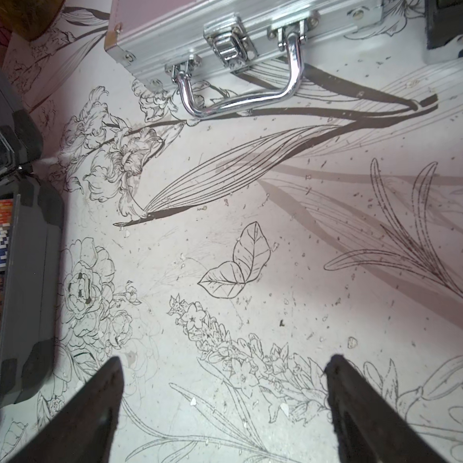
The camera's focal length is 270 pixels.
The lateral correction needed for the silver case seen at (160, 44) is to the left.
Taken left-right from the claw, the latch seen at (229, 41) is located 2mm right.
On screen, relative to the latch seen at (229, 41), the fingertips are lower.
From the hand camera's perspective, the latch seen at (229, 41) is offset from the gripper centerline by 110mm up.
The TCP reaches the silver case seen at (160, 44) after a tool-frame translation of 53mm left, 110mm up and 190mm forward.
